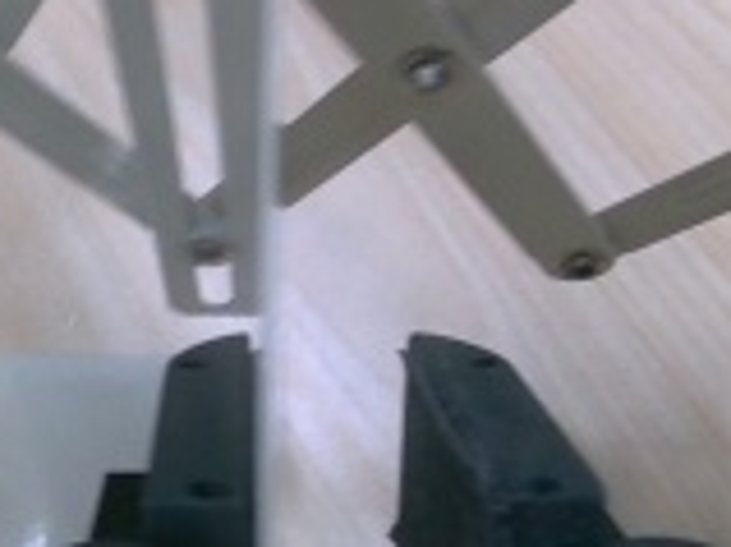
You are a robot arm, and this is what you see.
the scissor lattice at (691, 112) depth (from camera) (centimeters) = 27.3
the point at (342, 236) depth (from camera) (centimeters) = 24.7
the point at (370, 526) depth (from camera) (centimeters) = 21.2
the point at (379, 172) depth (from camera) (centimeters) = 25.7
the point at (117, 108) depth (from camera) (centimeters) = 26.0
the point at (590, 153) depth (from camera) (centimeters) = 26.4
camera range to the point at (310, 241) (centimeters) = 24.5
